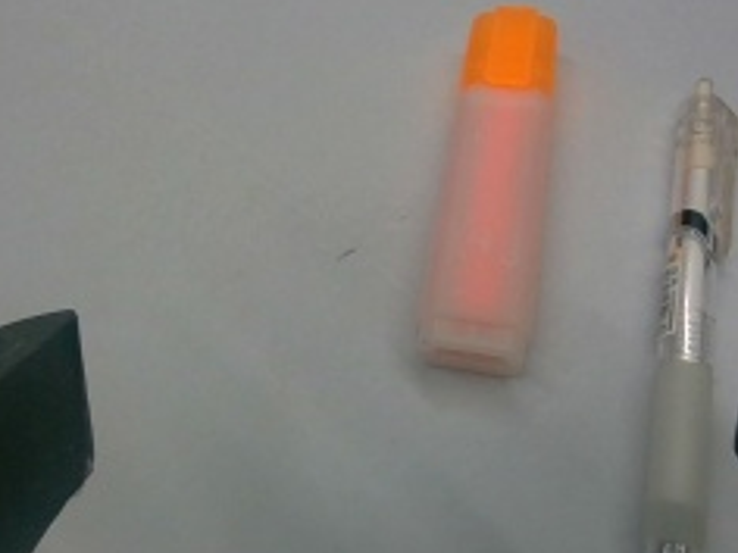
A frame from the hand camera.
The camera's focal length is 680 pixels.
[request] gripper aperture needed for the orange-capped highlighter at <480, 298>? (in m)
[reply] Approximately 0.024 meters.
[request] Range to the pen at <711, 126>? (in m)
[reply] Approximately 0.188 meters.
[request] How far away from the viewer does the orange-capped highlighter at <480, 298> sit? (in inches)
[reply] Approximately 5.9 inches.
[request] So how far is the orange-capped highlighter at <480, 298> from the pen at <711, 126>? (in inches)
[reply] Approximately 3.7 inches.
